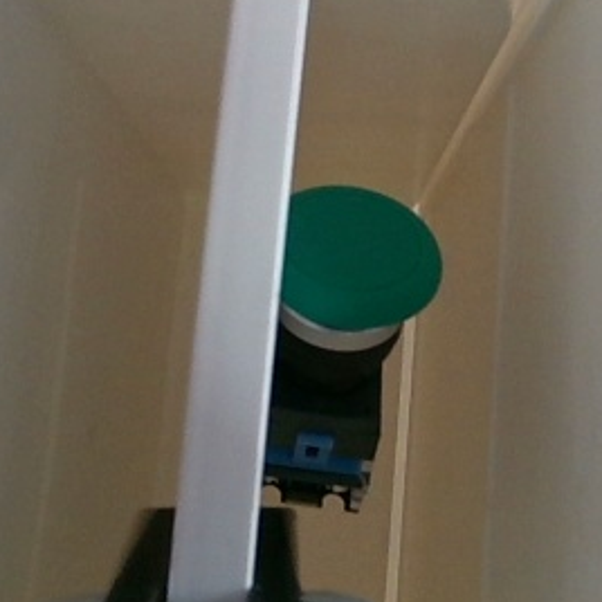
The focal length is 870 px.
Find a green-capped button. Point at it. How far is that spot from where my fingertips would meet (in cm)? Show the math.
Where the fingertips would meet: at (217, 559), depth ~ 16.4 cm
Green-capped button: at (362, 259), depth ~ 17.6 cm
Ahead = object depth - fingertip depth = 17.6 - 16.4 = 1.2 cm
Right of the fingertips ~ 2.9 cm
Down from the fingertips ~ -5.6 cm
Distance = sqrt(ahead**2 + right**2 + down**2) = sqrt(1.2**2 + 2.9**2 + (-5.6)**2) = 6.4 cm
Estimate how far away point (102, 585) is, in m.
0.319
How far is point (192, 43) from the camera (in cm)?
24.2
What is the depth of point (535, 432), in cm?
17.9
